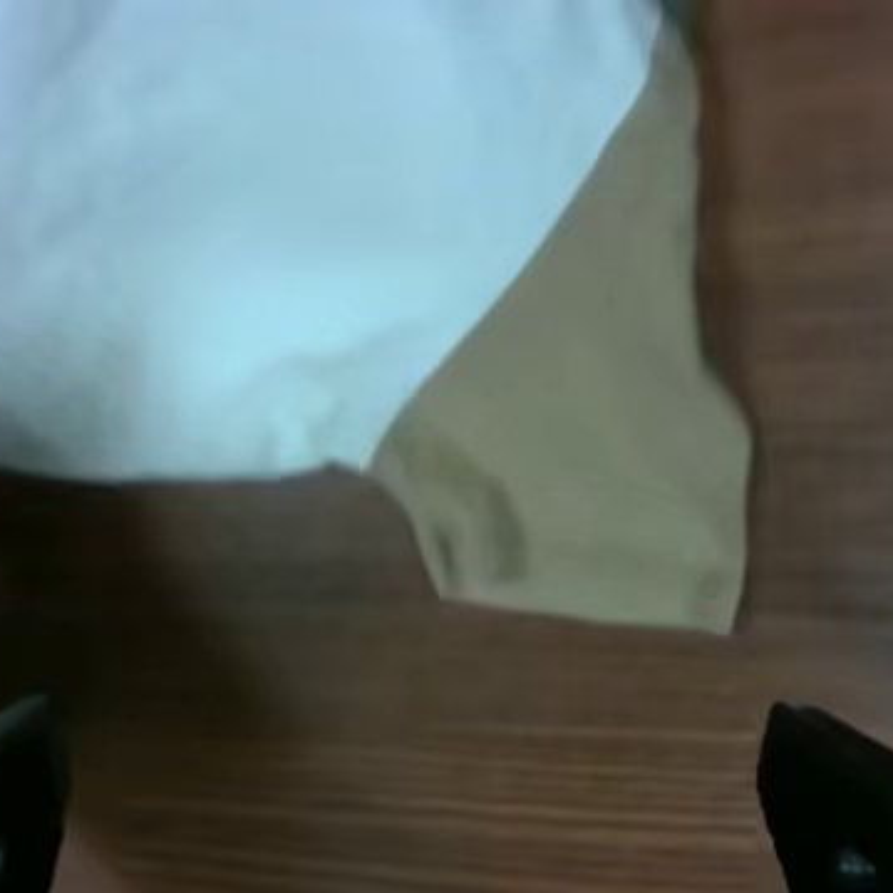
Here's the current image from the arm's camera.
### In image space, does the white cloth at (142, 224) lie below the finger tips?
No.

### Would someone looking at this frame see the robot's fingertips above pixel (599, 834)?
Yes.

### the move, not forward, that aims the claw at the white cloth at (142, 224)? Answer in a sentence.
Jog 8.4 centimeters to the left and 3.3 centimeters up.

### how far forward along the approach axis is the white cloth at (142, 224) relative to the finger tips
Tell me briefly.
Roughly 16.3 centimeters.

